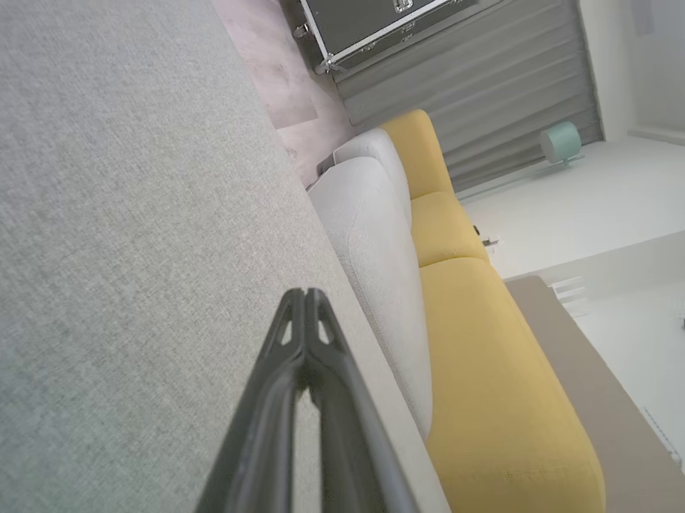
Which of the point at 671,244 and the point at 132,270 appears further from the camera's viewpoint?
the point at 671,244

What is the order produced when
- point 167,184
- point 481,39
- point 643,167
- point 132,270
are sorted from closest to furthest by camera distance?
1. point 132,270
2. point 167,184
3. point 643,167
4. point 481,39

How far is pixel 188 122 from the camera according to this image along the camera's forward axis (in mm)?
210

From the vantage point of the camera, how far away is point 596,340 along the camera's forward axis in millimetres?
1723

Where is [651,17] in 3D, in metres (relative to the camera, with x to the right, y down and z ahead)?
(2.242, -1.743, 2.687)

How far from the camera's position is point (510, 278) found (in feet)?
6.491

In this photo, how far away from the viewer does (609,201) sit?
2.304 m

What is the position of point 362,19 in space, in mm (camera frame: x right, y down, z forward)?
(119, -1478, 2223)

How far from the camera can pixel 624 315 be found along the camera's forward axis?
1796 millimetres

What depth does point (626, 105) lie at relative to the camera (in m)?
3.213

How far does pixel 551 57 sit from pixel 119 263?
155.56 inches

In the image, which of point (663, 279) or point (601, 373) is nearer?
point (601, 373)

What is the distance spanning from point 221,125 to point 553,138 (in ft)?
10.914

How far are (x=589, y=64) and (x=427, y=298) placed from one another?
301.9cm

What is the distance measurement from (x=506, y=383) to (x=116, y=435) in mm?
1035

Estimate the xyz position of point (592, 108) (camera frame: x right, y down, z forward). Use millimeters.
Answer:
(2197, -1306, 3296)

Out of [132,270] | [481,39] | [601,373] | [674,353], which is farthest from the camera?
[481,39]

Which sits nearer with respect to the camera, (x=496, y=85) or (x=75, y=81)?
(x=75, y=81)

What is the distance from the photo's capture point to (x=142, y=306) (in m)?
0.137

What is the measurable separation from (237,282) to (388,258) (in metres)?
0.665

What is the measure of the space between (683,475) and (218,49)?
1344 millimetres

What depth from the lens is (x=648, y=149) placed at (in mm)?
2796

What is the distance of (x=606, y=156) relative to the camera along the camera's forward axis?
3008 mm
